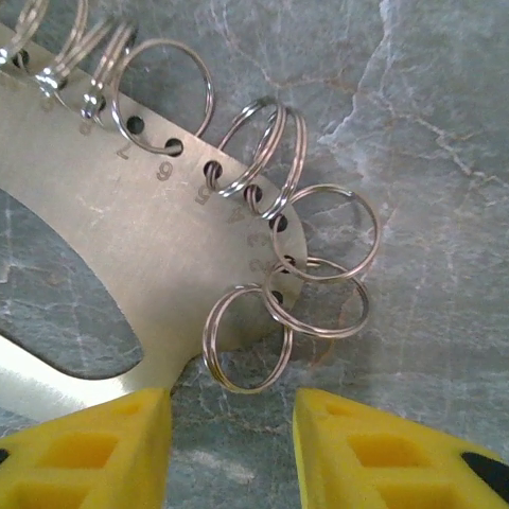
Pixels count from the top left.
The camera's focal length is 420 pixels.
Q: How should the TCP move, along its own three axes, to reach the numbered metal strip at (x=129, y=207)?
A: Left 1.0 inches, up 1.6 inches, forward 0.9 inches.
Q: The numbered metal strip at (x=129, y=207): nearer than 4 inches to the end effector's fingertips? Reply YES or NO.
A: YES.
